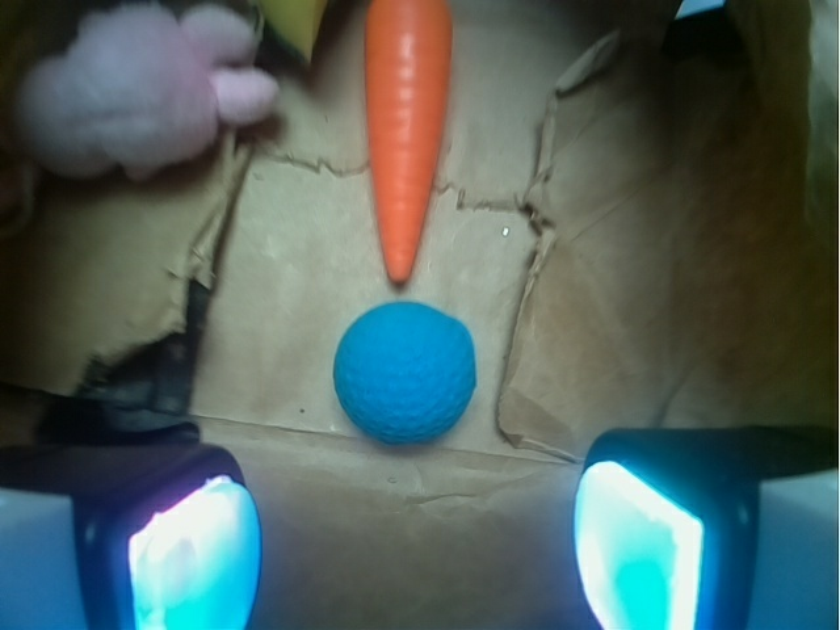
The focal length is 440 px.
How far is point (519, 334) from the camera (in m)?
0.141
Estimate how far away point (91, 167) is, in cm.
12.6
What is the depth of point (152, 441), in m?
0.128
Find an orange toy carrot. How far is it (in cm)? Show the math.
Location: (410, 32)
Edge pixels: (369, 141), (440, 141)
Apparent size = 440 - 369 = 71 px
Physical size ~ 2.2 cm
Distance from the camera = focal length * physical size / apparent size = 440 * 2.2 / 71 = 13.6 cm
